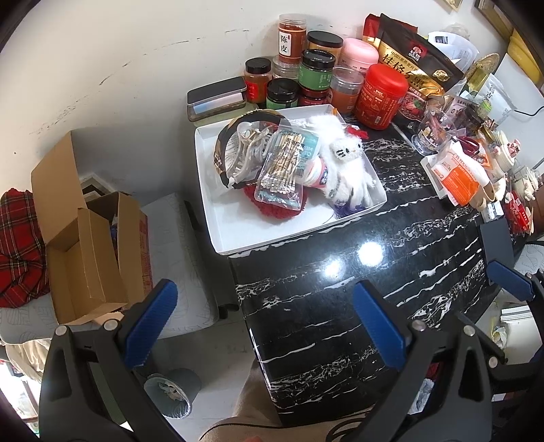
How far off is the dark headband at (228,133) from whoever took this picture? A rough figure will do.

~0.32 meters

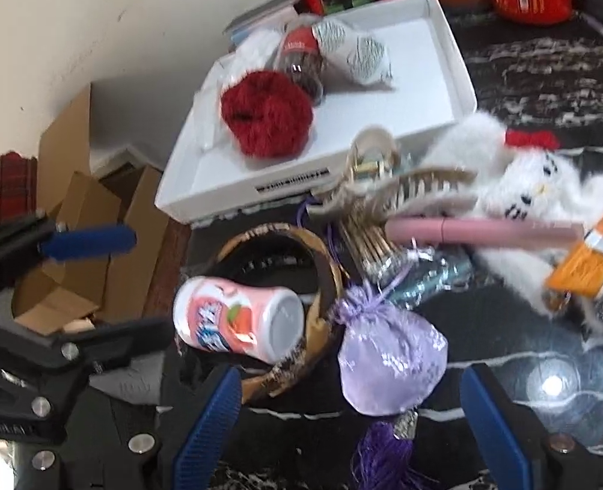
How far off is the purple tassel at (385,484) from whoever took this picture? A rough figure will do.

~0.18 meters

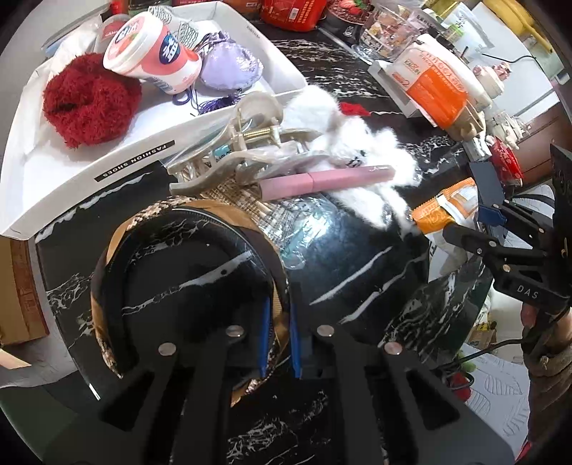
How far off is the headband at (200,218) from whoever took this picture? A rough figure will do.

~0.11 meters

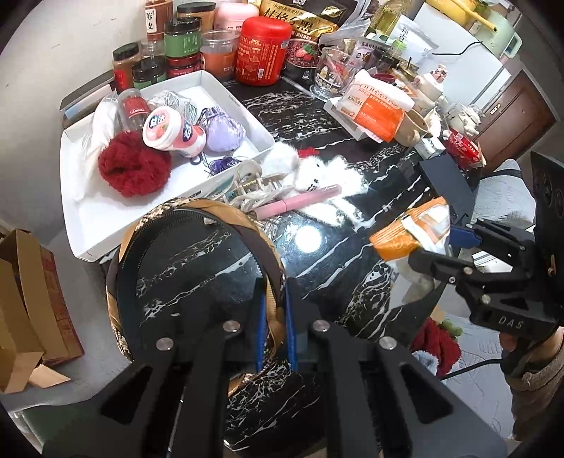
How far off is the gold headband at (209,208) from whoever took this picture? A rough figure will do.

~0.11 meters

